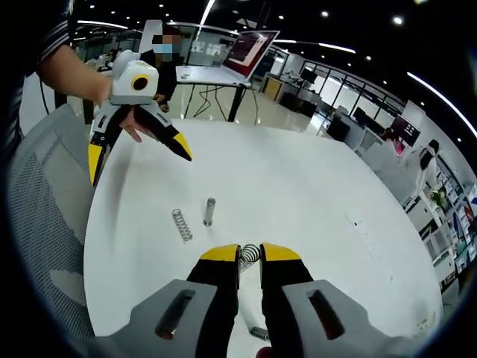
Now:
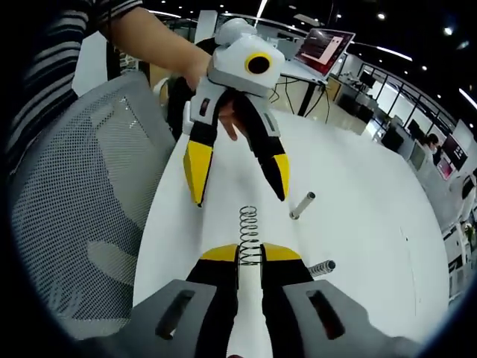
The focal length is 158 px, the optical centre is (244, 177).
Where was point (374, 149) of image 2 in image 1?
[310, 141]
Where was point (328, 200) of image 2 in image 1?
[247, 200]
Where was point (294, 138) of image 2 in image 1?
[213, 144]
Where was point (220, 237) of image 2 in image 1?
[139, 249]
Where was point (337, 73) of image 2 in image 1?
[278, 73]
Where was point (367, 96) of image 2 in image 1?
[310, 91]
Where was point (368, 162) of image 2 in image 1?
[300, 154]
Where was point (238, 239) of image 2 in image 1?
[154, 249]
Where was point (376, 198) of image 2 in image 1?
[309, 188]
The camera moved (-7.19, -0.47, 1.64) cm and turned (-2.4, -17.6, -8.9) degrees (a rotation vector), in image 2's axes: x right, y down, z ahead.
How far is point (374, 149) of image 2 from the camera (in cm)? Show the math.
Match in image 1: (310, 141)
Lens distortion: too large to triangulate
Depth ≈ 53.3 cm
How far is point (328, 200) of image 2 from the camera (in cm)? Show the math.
Match in image 1: (247, 200)
Lens distortion: too large to triangulate
Depth ≈ 27.6 cm
